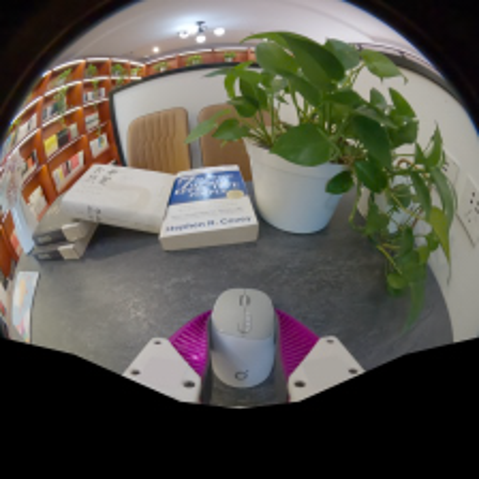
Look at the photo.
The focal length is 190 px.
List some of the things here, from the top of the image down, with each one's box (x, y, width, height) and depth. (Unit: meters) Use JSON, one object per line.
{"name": "brown chair", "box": [199, 103, 53, 79], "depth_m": 0.790}
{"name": "brown chair", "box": [126, 107, 64, 66], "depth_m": 0.928}
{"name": "thick white book", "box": [158, 165, 101, 85], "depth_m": 0.287}
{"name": "thick white book", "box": [62, 165, 113, 68], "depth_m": 0.265}

